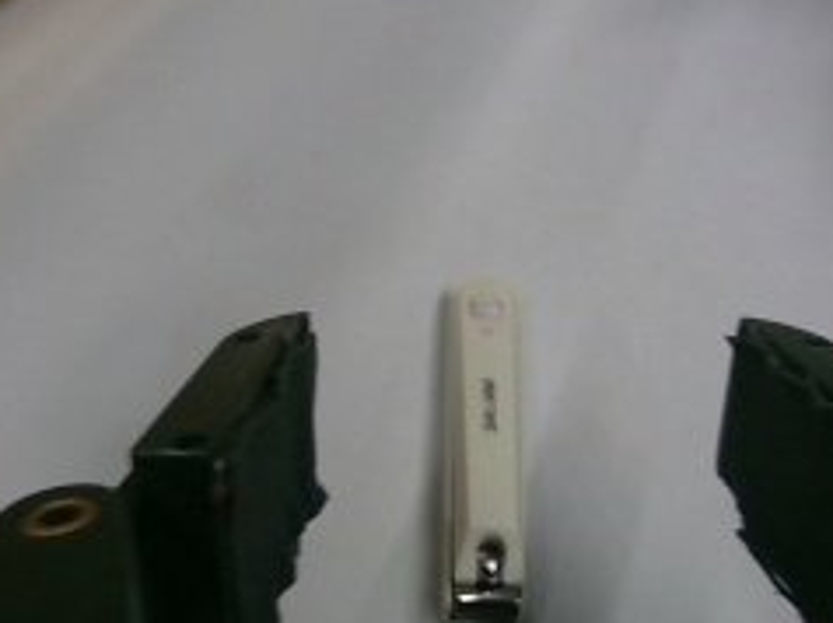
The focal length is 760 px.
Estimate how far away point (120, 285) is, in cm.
16.1
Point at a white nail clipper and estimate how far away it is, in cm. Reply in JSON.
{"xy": [484, 477], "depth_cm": 12.7}
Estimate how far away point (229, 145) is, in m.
0.189
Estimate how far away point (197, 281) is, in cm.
16.3
